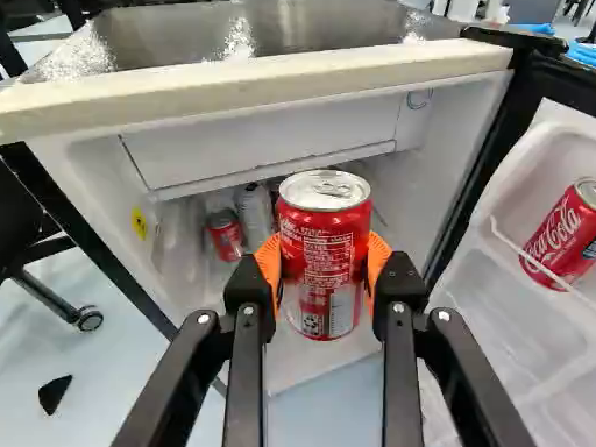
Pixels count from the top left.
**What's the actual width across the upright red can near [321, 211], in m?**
approximately 0.049 metres

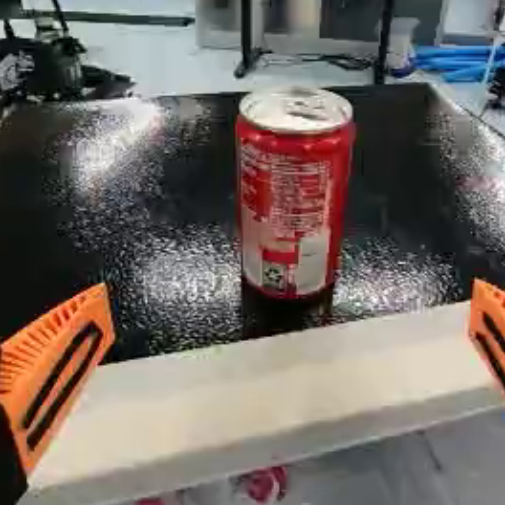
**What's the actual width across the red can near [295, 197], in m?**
approximately 0.053 metres

